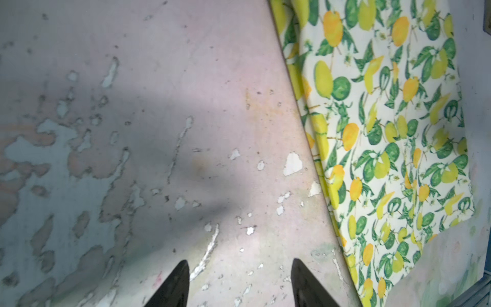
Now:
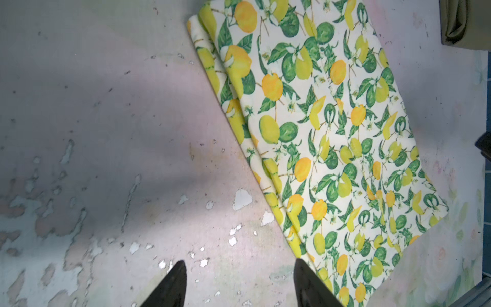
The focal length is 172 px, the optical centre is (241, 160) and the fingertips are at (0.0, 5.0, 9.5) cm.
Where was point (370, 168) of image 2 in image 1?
[411, 154]
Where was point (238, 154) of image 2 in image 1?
[294, 112]
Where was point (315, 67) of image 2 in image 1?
[377, 19]
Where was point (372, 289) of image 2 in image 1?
[391, 285]
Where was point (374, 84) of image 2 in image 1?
[434, 54]
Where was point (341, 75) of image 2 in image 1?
[402, 36]
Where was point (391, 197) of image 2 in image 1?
[425, 192]
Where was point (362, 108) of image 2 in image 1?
[416, 81]
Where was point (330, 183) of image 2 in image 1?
[368, 160]
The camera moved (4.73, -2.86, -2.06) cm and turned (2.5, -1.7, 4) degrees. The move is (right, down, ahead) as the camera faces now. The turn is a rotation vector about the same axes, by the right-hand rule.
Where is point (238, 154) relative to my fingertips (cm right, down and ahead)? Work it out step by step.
Same point in image 1: (294, 112)
Lens distortion: small
Without the rotation = (294, 112) rotated by (-2.5, 1.7, -4) degrees = (296, 116)
Shift in x = 296 - 238 = 58 px
Pixels from centre = 296 - 241 = 55 px
Depth = (focal length * move right - pixels from centre * move ahead) / shift = (172 * 4.73 - 55 * (-2.06)) / 58 = (813.56 - (-113.3)) / 58 = 926.86 / 58 = 16.0 cm
Right of the camera = (x - centre x) * depth / focal length = (238 - 241) * 16.0 / 172 = -0.3 cm
Down from the camera = (y - centre y) * depth / focal length = (154 - 160) * 16.0 / 172 = -0.6 cm
Offset = (right, down, depth) - fingertips = (-0.3, -0.6, 16.0) - (0.0, 5.0, 9.5) = (-0.3, -5.6, 6.5) cm
Is that point where the fingertips would close? no
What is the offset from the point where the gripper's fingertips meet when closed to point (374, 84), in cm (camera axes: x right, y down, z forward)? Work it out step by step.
Same point in image 1: (434, 54)
Lens distortion: small
Without the rotation = (434, 54) rotated by (-2.5, 1.7, -4) degrees = (433, 47)
Shift in x = 433 - 374 = 59 px
Pixels from centre = 433 - 241 = 192 px
Depth = (focal length * move right - pixels from centre * move ahead) / shift = (172 * 4.73 - 192 * (-2.06)) / 59 = (813.56 - (-395.52)) / 59 = 1209.08 / 59 = 20.5 cm
Right of the camera ~ 16.0 cm
Down from the camera ~ -8.6 cm
Offset = (right, down, depth) - fingertips = (16.0, -8.6, 20.5) - (0.0, 5.0, 9.5) = (16.0, -13.6, 11.0) cm
Is that point where the fingertips would close? no
